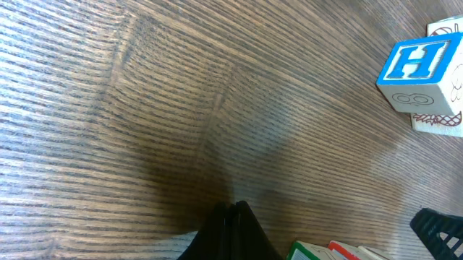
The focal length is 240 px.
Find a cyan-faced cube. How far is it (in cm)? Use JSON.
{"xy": [422, 73], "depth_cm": 11.6}
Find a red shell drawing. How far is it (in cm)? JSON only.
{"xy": [432, 121], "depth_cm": 14.7}
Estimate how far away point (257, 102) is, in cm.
9.9
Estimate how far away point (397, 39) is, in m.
0.137
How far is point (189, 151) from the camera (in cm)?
8.8
